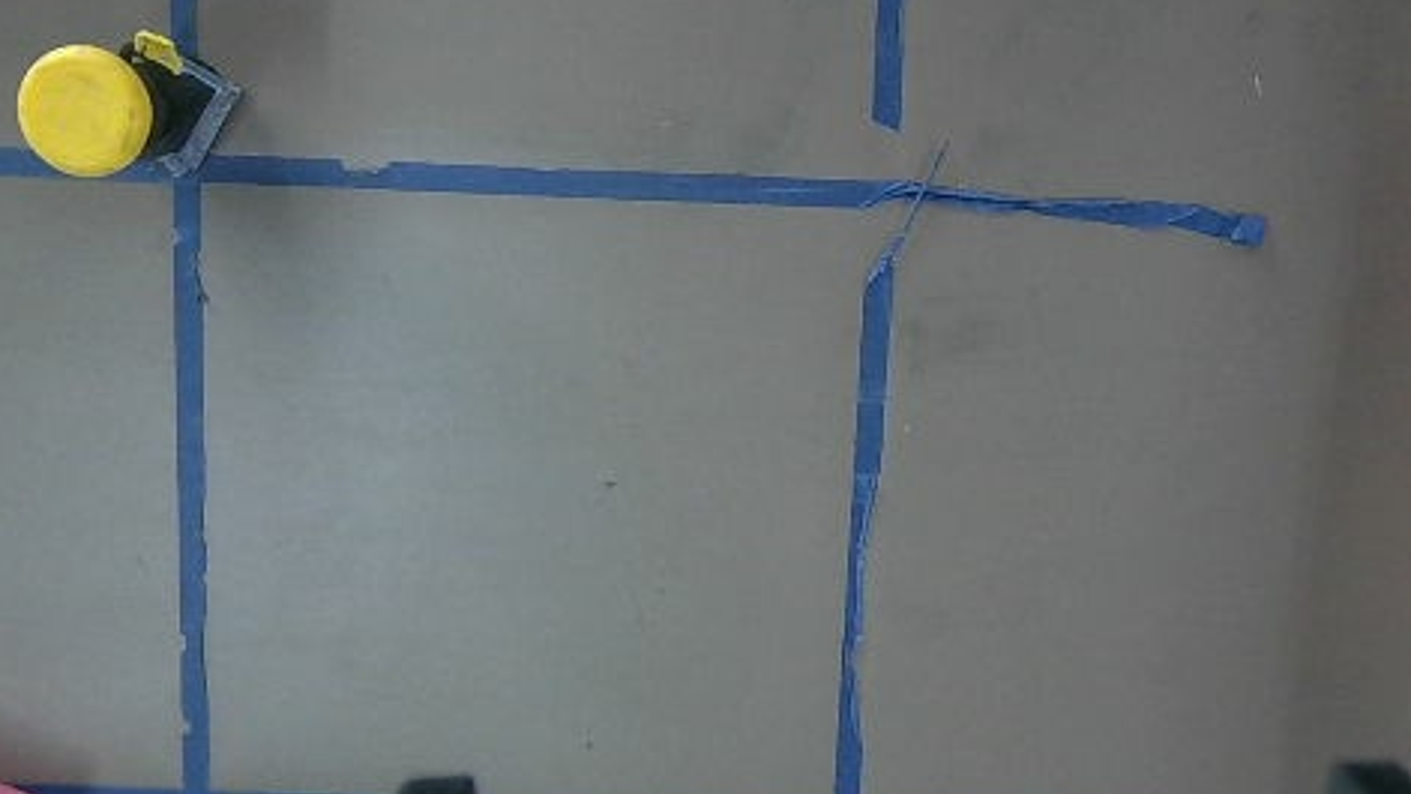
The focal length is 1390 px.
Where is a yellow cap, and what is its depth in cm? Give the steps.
Position in the image: (82, 94)
Opposite edges: (86, 46), (86, 175)
Size in pixels = 175 - 46 = 129 px
Real size: about 3.7 cm
Depth = focal length * real size / size in pixels = 1390 * 3.7 / 129 = 39.9 cm
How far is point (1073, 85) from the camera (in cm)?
47.8
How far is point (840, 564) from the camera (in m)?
0.503
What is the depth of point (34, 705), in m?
0.512
